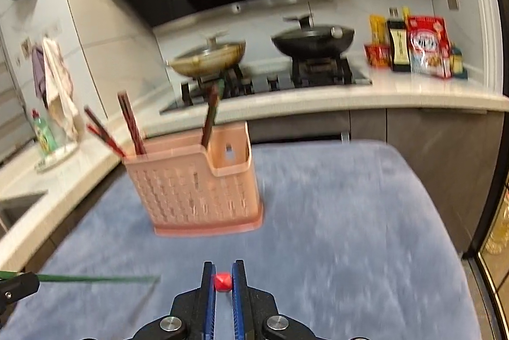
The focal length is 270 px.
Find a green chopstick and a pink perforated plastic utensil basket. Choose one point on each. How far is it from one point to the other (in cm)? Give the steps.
Green chopstick: at (141, 280), depth ≈ 37.7 cm
Pink perforated plastic utensil basket: at (192, 189), depth ≈ 38.5 cm
Difference across the image ≈ 15.4 cm
Depth difference = 38.5 - 37.7 = 0.8 cm
Distance = √(difference across the image² + depth difference²) = √(15.4² + 0.8²) = 15.4 cm
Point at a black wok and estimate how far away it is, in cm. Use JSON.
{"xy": [306, 43], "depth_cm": 76.4}
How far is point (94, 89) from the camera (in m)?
0.843
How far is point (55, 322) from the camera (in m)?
0.333
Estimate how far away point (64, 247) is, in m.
0.490
